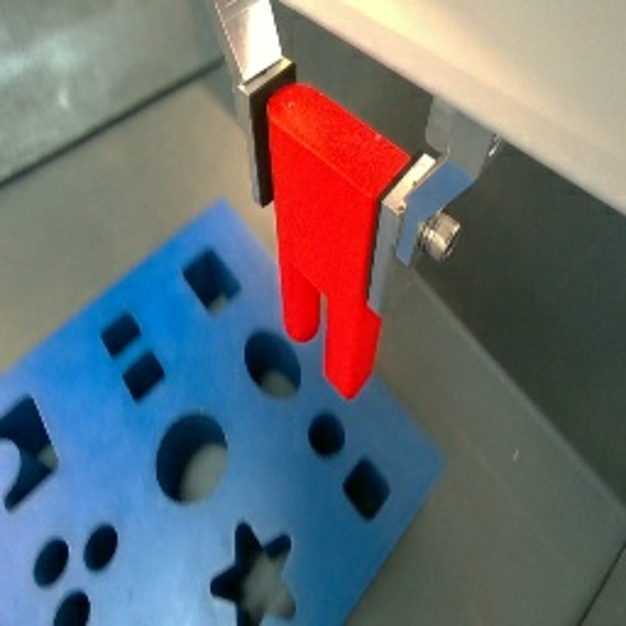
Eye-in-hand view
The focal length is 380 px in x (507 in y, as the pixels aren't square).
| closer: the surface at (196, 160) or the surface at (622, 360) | The surface at (622, 360) |
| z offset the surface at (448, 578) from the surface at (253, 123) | 11.6 cm |
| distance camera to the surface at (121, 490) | 22.6 cm |
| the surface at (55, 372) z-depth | 25.8 cm |
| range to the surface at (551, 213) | 24.5 cm |
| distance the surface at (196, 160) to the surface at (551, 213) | 33.6 cm |
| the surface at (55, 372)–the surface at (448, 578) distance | 28.3 cm |
